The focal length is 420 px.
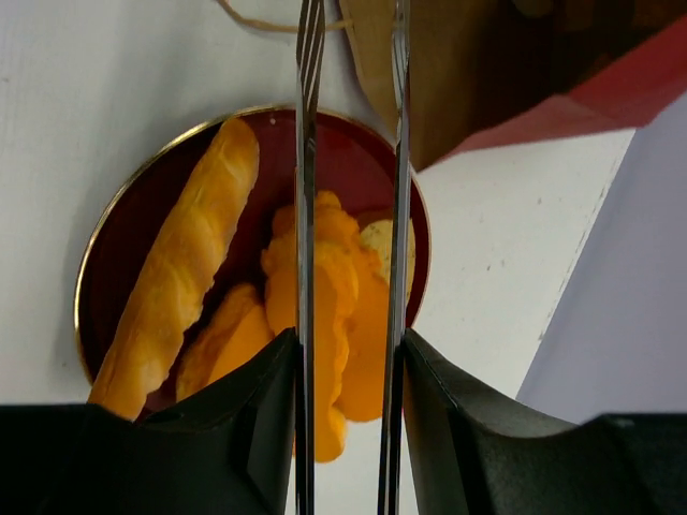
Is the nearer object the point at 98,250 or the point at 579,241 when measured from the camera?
the point at 98,250

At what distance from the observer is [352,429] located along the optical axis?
48.4 cm

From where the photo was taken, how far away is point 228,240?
0.271 m

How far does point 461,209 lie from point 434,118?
0.119 meters

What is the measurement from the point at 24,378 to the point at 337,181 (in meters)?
0.262

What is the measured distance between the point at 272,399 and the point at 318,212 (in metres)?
0.220

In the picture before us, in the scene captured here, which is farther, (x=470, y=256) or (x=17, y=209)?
(x=470, y=256)

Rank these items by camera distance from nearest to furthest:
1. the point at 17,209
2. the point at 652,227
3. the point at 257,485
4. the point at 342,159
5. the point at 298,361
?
1. the point at 257,485
2. the point at 298,361
3. the point at 17,209
4. the point at 342,159
5. the point at 652,227

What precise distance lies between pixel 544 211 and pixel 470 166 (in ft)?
0.548

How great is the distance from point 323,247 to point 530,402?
577 millimetres

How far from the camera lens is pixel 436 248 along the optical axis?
455mm

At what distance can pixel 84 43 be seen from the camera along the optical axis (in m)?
0.235

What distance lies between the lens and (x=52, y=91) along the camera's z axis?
235 millimetres

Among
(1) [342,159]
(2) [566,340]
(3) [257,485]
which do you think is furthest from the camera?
(2) [566,340]

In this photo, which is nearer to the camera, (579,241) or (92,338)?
(92,338)

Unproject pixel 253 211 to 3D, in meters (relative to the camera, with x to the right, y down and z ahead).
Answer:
(-0.074, -0.039, 0.317)

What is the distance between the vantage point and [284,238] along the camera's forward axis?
0.296 meters

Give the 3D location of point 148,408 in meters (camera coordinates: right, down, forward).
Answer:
(-0.159, 0.112, 0.327)

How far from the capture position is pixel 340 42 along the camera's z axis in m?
0.315

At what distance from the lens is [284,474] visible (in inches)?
4.34

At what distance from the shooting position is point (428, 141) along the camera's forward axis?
1.205ft

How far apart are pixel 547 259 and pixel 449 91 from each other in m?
0.320

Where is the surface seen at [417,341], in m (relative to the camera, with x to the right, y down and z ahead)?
(0.020, 0.023, 0.128)
